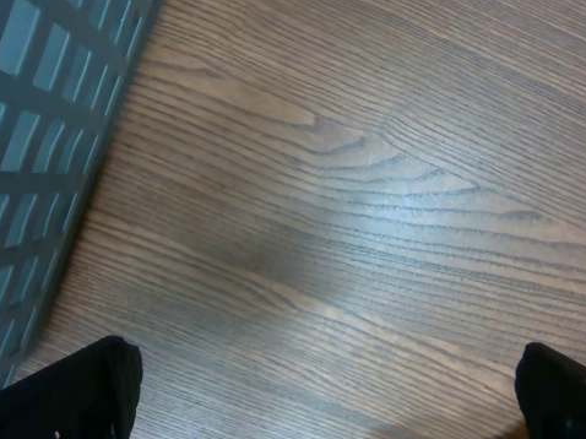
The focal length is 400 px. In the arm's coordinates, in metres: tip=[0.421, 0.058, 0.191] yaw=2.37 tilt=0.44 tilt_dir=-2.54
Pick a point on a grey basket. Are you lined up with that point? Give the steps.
Grey basket: at (36, 54)
Spot straight below the gripper: (299, 258)
Offset right in the image ≈ -0.104 m
Offset up in the image ≈ 0.094 m
Image right, in the arm's axes = (cos(yaw), sin(yaw)) = (cos(2.37), sin(2.37)) = (-0.717, 0.697)
Image up, in the arm's axes = (-sin(yaw), cos(yaw)) = (-0.697, -0.717)
Move = offset right · image right + offset up · image up = -0.104 · (-0.717, 0.697) + 0.094 · (-0.697, -0.717) = (0.009, -0.140) m
New position = tip + move = (0.421, 0.058) + (0.009, -0.140) = (0.430, -0.082) m
Distance to move = √(0.009² + (-0.140)²) = 0.140 m
Lined up (within 0.02 m)? 0.140 ≥ 0.02, so no
